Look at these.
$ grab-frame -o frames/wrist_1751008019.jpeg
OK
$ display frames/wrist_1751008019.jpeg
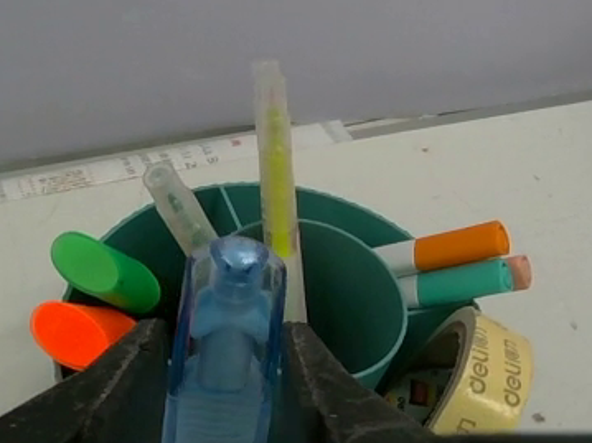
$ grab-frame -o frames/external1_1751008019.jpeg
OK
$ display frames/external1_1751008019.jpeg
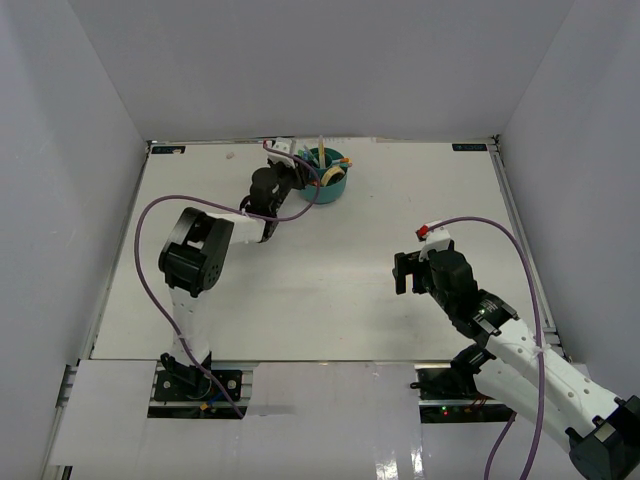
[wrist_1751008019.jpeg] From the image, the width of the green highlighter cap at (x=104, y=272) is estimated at 15mm.
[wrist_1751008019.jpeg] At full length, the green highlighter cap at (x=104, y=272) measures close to 39mm.
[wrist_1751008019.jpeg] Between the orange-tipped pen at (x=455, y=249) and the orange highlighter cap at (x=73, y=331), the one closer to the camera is the orange highlighter cap.
